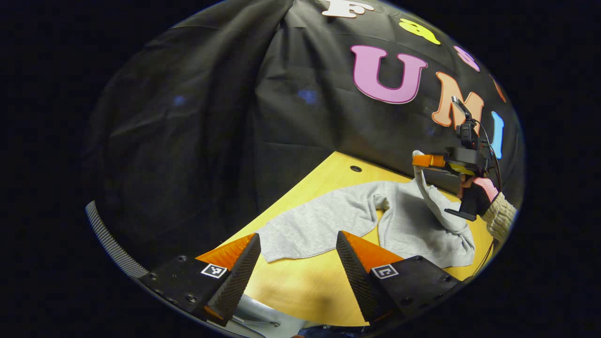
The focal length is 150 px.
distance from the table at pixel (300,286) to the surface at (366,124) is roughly 66.9 centimetres
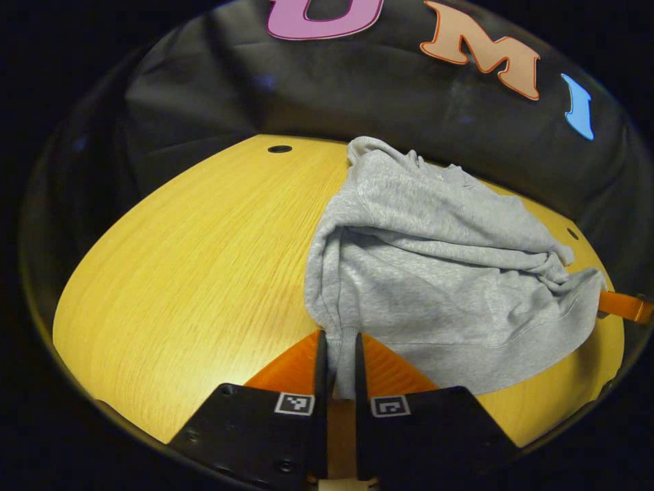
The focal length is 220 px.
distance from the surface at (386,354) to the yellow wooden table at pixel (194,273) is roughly 17.8 centimetres
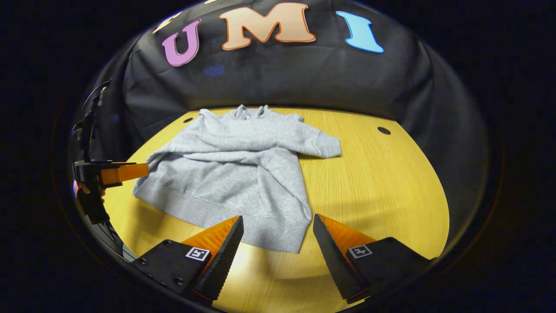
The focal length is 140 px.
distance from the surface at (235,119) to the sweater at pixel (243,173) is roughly 26.9 centimetres
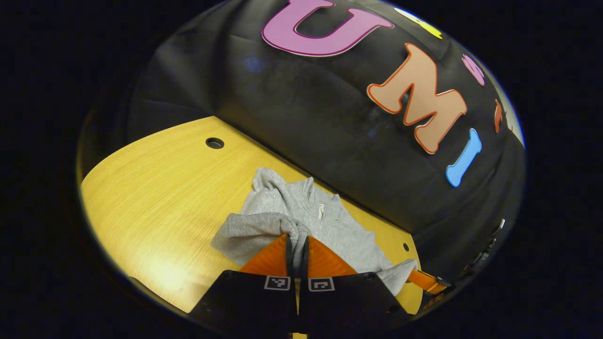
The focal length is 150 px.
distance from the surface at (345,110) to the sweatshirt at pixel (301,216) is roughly 29.7 centimetres
